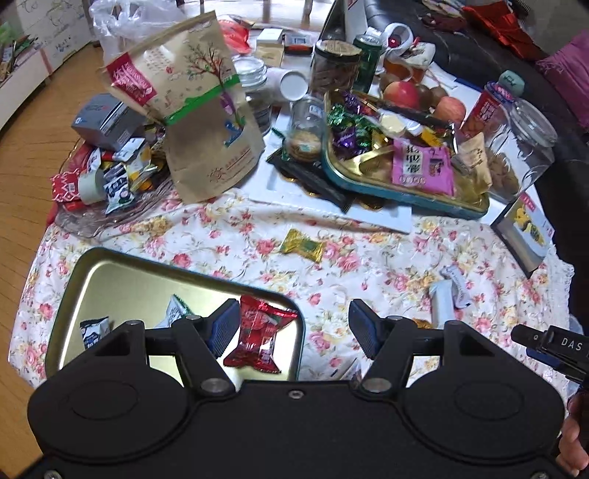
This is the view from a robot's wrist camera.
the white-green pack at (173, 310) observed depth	10.5 inches
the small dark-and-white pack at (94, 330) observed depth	9.5 inches
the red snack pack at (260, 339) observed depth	10.1 inches
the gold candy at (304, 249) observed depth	13.1 inches
